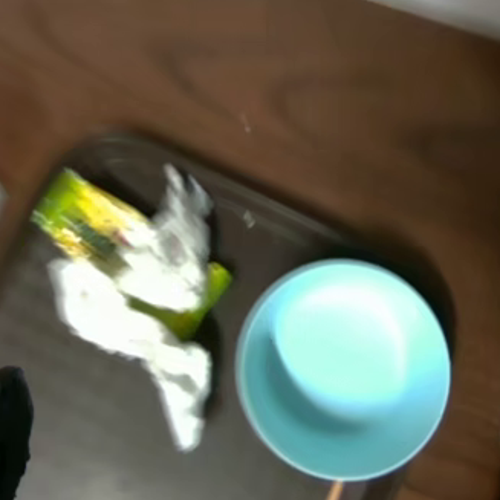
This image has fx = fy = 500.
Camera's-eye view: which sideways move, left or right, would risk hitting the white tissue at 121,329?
left
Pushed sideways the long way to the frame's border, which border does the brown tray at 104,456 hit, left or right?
right
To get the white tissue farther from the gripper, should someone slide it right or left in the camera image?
left
